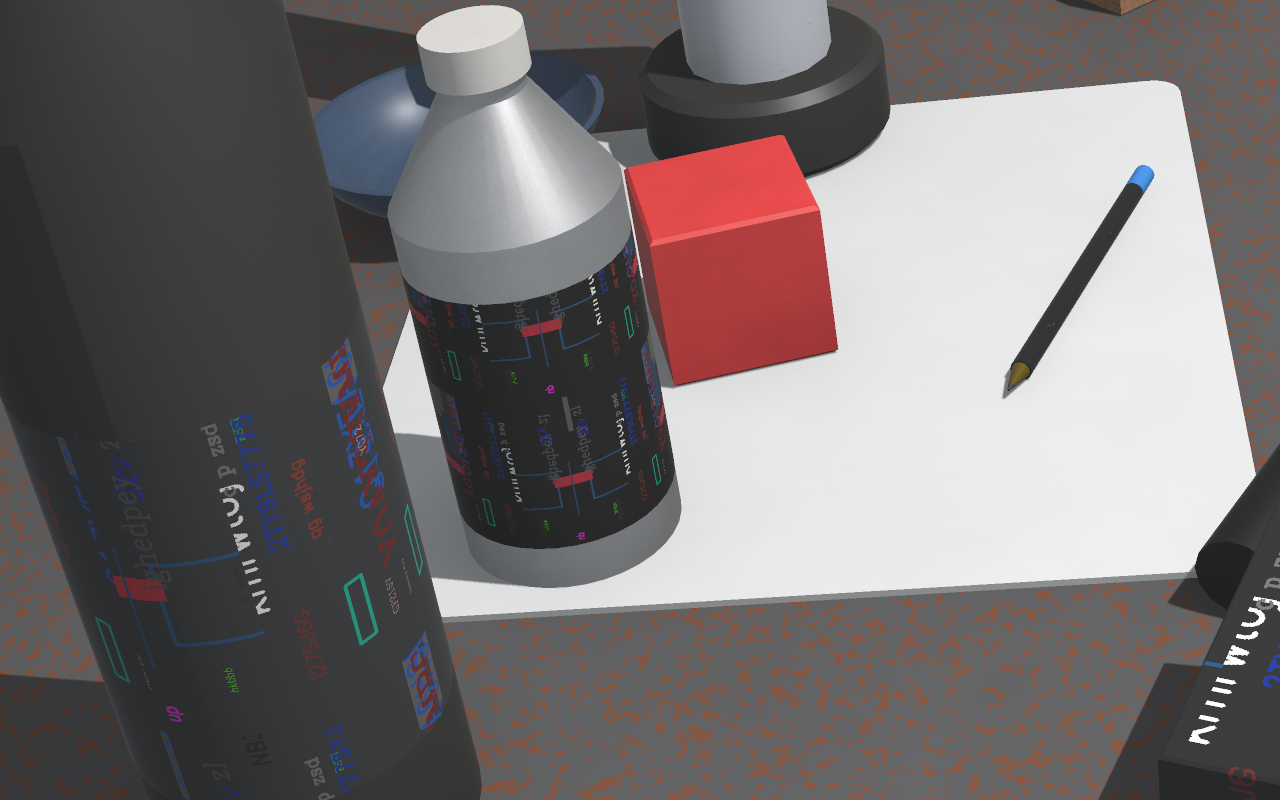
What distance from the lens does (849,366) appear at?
79.6cm

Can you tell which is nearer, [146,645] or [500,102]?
[146,645]

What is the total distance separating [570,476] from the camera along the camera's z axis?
0.697 metres

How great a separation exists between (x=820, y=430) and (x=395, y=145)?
0.283 m

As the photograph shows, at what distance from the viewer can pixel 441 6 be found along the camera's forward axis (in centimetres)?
111.3

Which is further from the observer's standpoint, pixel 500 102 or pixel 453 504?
pixel 453 504

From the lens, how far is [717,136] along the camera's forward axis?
901 millimetres

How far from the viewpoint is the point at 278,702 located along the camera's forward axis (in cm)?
57.8

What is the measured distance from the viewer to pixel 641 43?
1.044 meters

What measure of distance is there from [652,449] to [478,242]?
0.312 ft

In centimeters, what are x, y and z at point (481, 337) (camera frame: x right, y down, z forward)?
(-4.5, -1.8, 67.2)

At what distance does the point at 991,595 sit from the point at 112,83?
0.312m

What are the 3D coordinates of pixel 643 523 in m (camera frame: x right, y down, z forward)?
(0.001, 0.037, 0.718)

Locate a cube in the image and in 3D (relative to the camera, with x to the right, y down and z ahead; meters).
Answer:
[732,259], at (0.030, -0.046, 0.779)

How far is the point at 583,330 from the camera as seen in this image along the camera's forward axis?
26.57 inches

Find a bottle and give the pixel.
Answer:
(530, 317)

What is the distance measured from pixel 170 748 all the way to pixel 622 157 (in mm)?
418

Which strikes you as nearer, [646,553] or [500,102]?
[500,102]

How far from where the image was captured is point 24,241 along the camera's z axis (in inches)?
20.04
